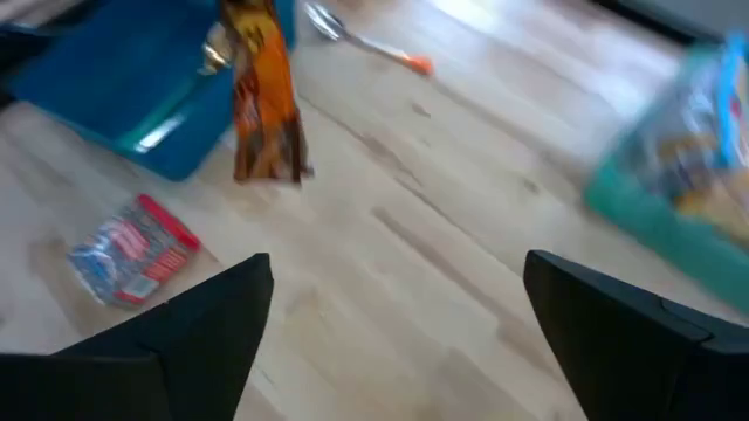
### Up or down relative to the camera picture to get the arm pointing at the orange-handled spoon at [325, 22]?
That's a move up.

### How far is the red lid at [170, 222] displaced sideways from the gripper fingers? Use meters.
About 0.188 m left, I think.

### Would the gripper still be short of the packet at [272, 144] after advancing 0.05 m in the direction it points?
yes

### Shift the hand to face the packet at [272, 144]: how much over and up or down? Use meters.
Slide 0.066 m left and 0.015 m up.

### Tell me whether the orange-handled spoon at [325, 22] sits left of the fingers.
yes

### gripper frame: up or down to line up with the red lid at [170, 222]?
The gripper should go down.

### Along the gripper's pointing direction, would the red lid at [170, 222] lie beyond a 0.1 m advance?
yes

